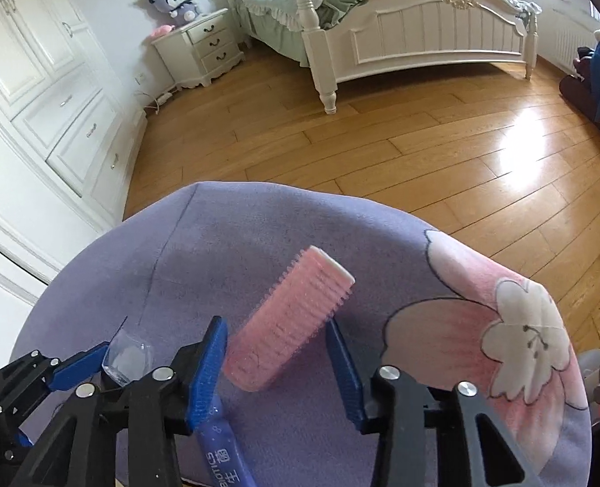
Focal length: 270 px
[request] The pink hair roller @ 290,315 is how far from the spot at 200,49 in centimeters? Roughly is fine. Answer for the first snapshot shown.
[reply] Somewhere around 233 cm.
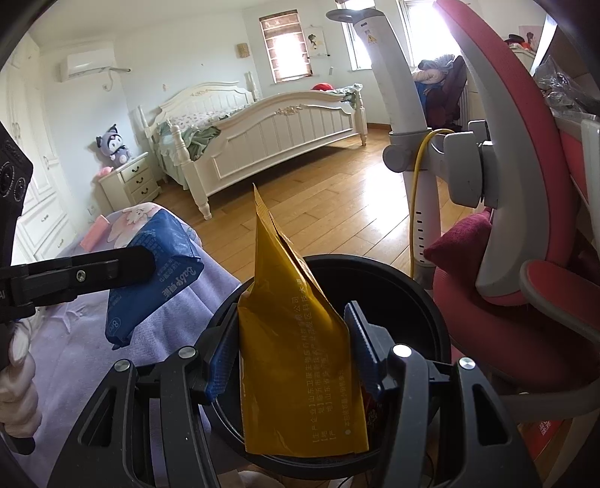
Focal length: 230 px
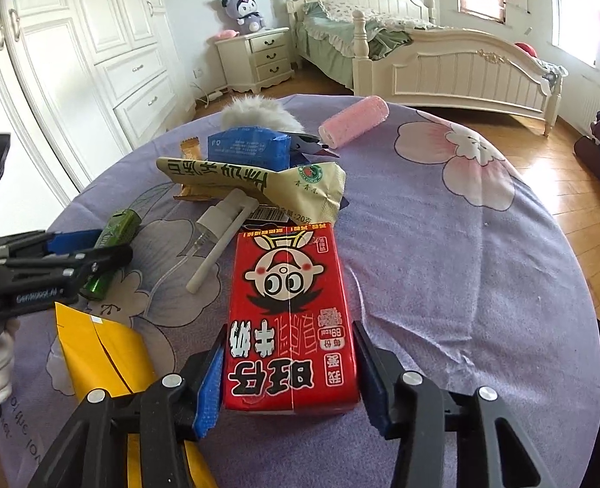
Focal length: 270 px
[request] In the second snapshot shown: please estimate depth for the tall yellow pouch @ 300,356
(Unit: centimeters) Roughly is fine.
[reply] The depth is 9 cm.
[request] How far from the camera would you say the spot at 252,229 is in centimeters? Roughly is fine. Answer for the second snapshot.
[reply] It's about 129 cm away.
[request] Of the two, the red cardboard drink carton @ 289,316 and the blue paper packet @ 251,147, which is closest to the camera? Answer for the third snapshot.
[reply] the red cardboard drink carton
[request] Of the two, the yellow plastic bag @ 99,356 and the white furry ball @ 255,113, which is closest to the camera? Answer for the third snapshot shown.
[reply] Going with the yellow plastic bag.
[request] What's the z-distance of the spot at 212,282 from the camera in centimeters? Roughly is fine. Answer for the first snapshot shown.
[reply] 15 cm from the camera.
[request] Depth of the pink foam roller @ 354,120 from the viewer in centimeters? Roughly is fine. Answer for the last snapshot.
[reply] Close to 23 cm.
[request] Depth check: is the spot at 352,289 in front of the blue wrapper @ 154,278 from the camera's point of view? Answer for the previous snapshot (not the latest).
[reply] no
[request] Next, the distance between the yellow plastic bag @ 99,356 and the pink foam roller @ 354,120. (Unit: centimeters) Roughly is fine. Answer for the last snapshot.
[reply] 26 cm or so.
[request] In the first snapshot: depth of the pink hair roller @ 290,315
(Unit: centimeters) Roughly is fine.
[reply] Its depth is about 11 cm.
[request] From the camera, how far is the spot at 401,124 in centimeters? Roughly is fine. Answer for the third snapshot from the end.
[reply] About 104 cm from the camera.
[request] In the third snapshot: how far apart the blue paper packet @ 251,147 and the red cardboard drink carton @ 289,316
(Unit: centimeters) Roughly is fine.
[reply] About 12 cm, straight-line.
